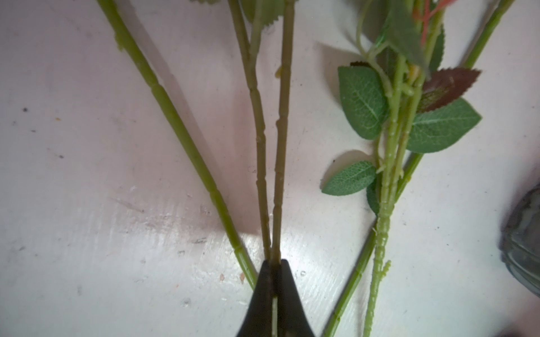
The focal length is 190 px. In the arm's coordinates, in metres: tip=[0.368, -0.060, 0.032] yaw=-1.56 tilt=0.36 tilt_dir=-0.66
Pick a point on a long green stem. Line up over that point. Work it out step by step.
Long green stem: at (203, 170)
Where the gripper would land: (264, 249)
Error right in the picture ≈ -0.031 m
Error up in the picture ≈ 0.047 m
Picture right, in the arm's axes = (cos(yaw), sin(yaw)) = (cos(-1.56), sin(-1.56)) = (0.011, -1.000)
Picture up, in the arm's axes = (-sin(yaw), cos(yaw)) = (1.000, 0.011)
Move = error right × picture right + error up × picture up = -0.031 × (0.011, -1.000) + 0.047 × (1.000, 0.011) = (0.047, 0.032) m
Goal = tip + move = (0.368, -0.060) + (0.047, 0.032) = (0.415, -0.028) m
Distance to move = √(0.047² + 0.032²) = 0.057 m
Lined up already (within 0.02 m)? 0.057 ≥ 0.02, so no
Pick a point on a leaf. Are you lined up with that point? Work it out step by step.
Leaf: at (355, 177)
Where the gripper would land: (264, 249)
Error right in the picture ≈ 0.055 m
Error up in the picture ≈ 0.040 m
Picture right, in the arm's axes = (cos(yaw), sin(yaw)) = (cos(-1.56), sin(-1.56)) = (0.011, -1.000)
Picture up, in the arm's axes = (-sin(yaw), cos(yaw)) = (1.000, 0.011)
Move = error right × picture right + error up × picture up = 0.055 × (0.011, -1.000) + 0.040 × (1.000, 0.011) = (0.041, -0.055) m
Goal = tip + move = (0.368, -0.060) + (0.041, -0.055) = (0.409, -0.115) m
Distance to move = √(0.041² + (-0.055)²) = 0.069 m
Lined up (within 0.02 m)? 0.069 ≥ 0.02, so no
